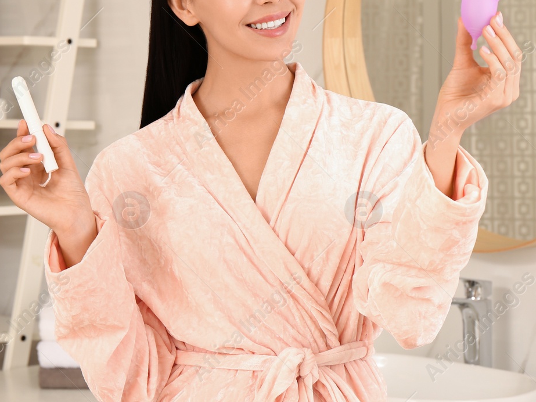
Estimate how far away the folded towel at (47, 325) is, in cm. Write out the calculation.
Edge pixels: (46, 304), (48, 341)
Real span ≈ 7.5 cm
Apparent span = √((48 - 46)² + (341 - 304)²) = 37 px
Focal length ≈ 950 px
Depth = focal length · real span / apparent span = 950 · 7.5 / 37 = 192.6 cm
